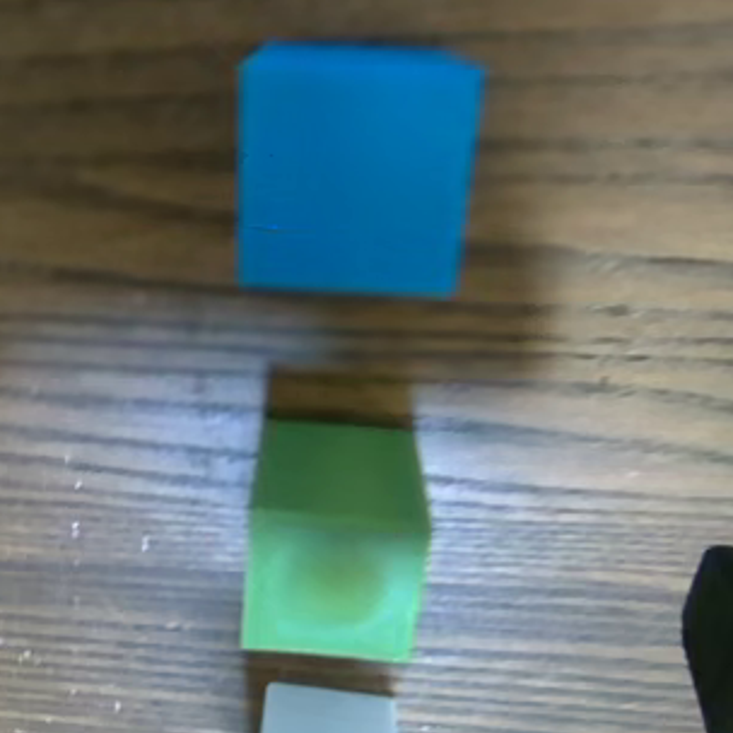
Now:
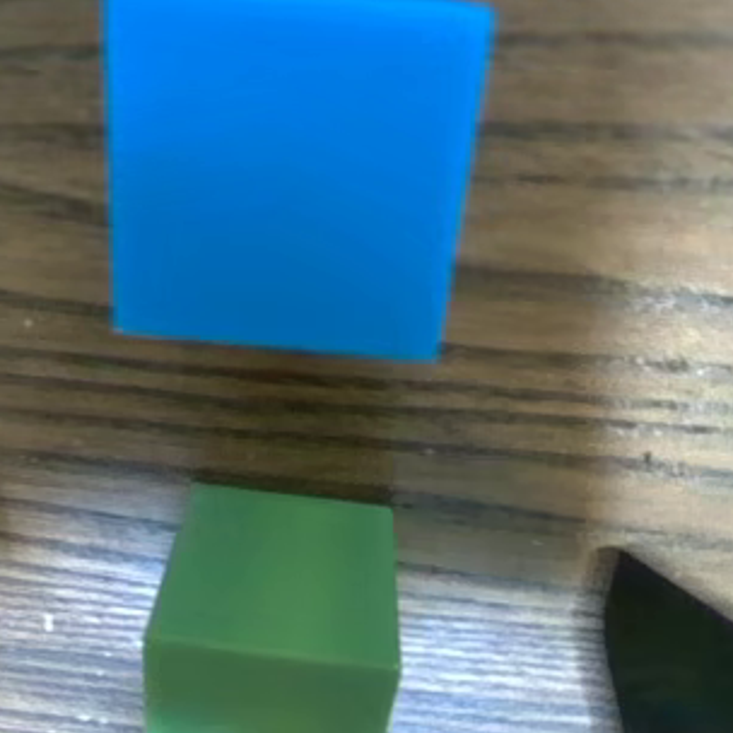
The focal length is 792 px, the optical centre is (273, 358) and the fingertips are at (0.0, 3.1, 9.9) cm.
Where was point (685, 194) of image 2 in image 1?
[616, 185]
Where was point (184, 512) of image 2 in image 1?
[259, 443]
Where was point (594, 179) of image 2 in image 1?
[551, 177]
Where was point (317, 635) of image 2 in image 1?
[372, 508]
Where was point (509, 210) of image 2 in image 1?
[491, 201]
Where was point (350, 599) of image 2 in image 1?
[393, 490]
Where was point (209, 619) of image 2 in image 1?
[295, 501]
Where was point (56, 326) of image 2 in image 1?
[163, 301]
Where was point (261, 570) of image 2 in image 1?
[326, 471]
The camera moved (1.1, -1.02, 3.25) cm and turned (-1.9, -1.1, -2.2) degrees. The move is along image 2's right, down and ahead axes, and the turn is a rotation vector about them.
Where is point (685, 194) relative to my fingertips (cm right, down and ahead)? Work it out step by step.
In image 1: (616, 185)
Lens distortion: small
Corrected for the turn = (616, 185) rotated by (1.9, 1.1, 2.2) degrees = (644, 170)
Parallax in x = 644 - 685 = -41 px
Pixels from centre = 644 - 273 = 371 px
Depth = (focal length * move right - pixels from centre * move ahead) / parallax = (792 * 1.1 - 371 * 3.25) / (-41) = (871.2 - 1205.75) / (-41) = -334.55 / (-41) = 8.2 cm
Right of the camera = (x - centre x) * depth / focal length = (685 - 273) * 8.2 / 792 = 4.3 cm
Down from the camera = (y - centre y) * depth / focal length = (194 - 358) * 8.2 / 792 = -1.7 cm
Offset = (right, down, depth) - fingertips = (4.3, -1.7, 8.2) - (0.0, 3.1, 9.9) = (4.3, -4.8, -1.7) cm
Between the fingers? no
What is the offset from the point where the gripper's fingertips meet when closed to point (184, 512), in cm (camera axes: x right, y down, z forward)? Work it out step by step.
In image 1: (259, 443)
Lens distortion: small
Corrected for the turn = (259, 443) rotated by (1.9, 1.1, 2.2) degrees = (271, 416)
Parallax in y = 416 - 512 = -96 px
Pixels from centre = 416 - 358 = 58 px
Depth = (focal length * move down - pixels from centre * move ahead) / parallax = (792 * (-1.02) - 58 * 3.25) / (-96) = (-807.84 - 188.5) / (-96) = -996.34 / (-96) = 10.4 cm
Right of the camera = (x - centre x) * depth / focal length = (184 - 273) * 10.4 / 792 = -1.2 cm
Down from the camera = (y - centre y) * depth / focal length = (512 - 358) * 10.4 / 792 = 2.0 cm
Offset = (right, down, depth) - fingertips = (-1.2, 2.0, 10.4) - (0.0, 3.1, 9.9) = (-1.2, -1.1, 0.5) cm
Between the fingers? maybe
